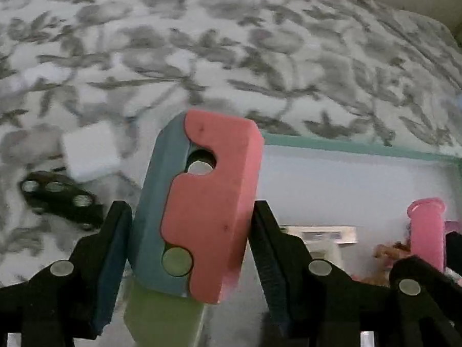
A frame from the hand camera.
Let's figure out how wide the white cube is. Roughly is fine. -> approximately 0.04 m
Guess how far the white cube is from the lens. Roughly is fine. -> approximately 0.24 m
